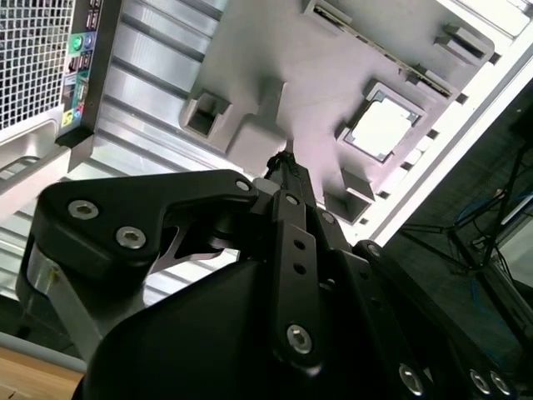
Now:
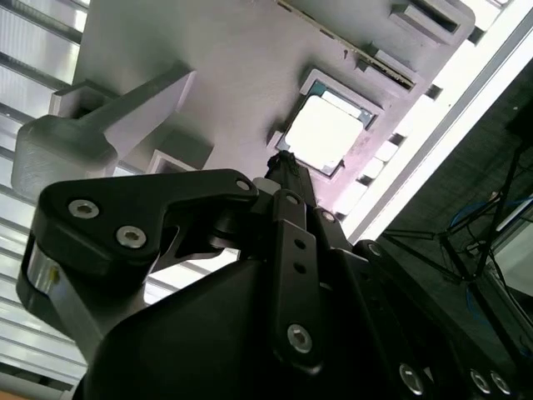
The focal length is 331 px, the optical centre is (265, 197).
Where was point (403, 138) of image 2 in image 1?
[437, 133]
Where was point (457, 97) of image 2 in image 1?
[479, 102]
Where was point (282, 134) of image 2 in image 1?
[349, 130]
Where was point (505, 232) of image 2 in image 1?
[509, 227]
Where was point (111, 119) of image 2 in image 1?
[275, 116]
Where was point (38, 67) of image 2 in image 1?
[164, 79]
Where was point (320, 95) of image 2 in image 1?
[380, 101]
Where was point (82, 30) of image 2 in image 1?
[204, 52]
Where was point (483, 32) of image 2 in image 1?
[500, 56]
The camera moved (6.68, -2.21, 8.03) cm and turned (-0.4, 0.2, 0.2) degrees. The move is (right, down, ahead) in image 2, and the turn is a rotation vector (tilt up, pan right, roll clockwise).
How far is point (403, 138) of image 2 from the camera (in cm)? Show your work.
Match in image 1: (437, 133)
Lens distortion: small
With the camera's turn undone = (437, 133) rotated by (0.4, -0.2, -0.2) degrees = (436, 130)
Shift in x = 436 - 403 = 33 px
Pixels from centre = 436 - 265 = 171 px
Depth = (focal length * move right - pixels from centre * move ahead) / shift = (331 * 6.68 - 171 * 8.03) / 33 = (2211.08 - 1373.13) / 33 = 837.95 / 33 = 25.4 cm
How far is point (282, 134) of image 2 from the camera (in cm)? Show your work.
Match in image 1: (349, 130)
Lens distortion: small
With the camera's turn undone = (349, 130) rotated by (0.4, -0.2, -0.2) degrees = (348, 127)
Shift in x = 348 - 282 = 66 px
Pixels from centre = 348 - 265 = 83 px
Depth = (focal length * move right - pixels from centre * move ahead) / shift = (331 * 6.68 - 83 * 8.03) / 66 = (2211.08 - 666.49) / 66 = 1544.59 / 66 = 23.4 cm
